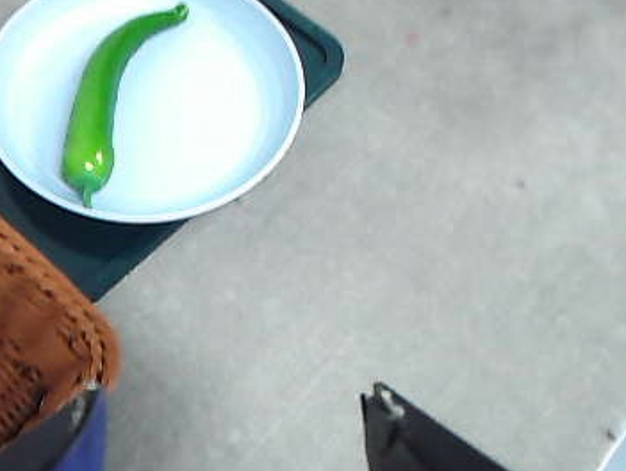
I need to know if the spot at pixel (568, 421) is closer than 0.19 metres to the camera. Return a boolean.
False
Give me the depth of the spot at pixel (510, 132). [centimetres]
55.1 centimetres.
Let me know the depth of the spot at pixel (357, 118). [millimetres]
540 millimetres.
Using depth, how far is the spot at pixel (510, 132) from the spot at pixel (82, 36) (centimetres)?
29.4 centimetres.
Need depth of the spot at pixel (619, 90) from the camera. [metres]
0.582 metres.
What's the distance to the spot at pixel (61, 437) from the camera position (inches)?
4.2 inches.
